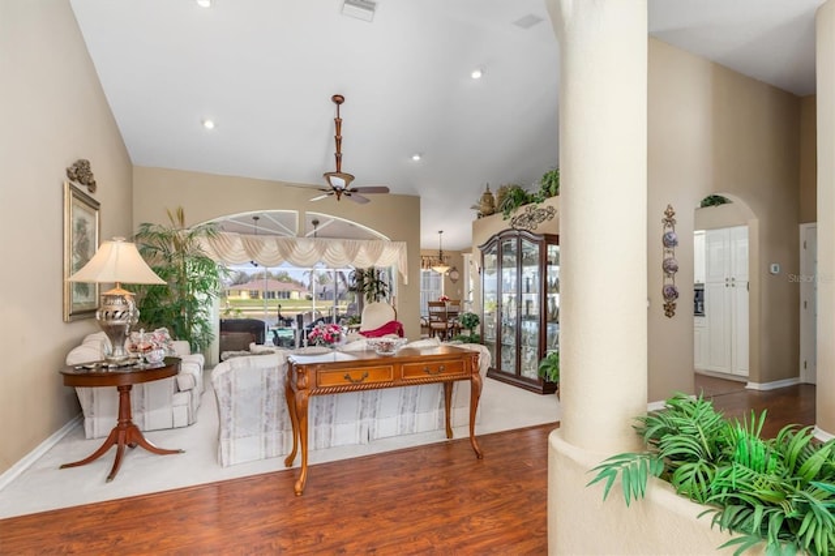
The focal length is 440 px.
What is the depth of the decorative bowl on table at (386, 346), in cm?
338.2
